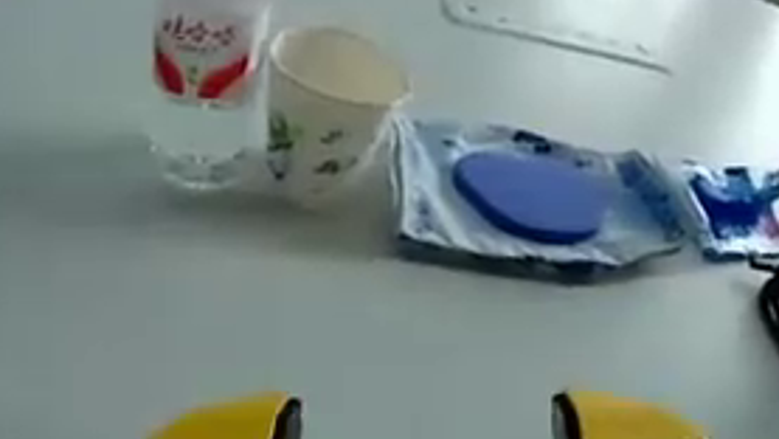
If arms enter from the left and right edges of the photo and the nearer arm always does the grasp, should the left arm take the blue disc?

No

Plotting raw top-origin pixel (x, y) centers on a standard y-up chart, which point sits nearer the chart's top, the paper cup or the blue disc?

The blue disc

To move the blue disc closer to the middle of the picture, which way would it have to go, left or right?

Left

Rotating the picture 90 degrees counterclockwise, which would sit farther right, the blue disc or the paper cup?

The blue disc

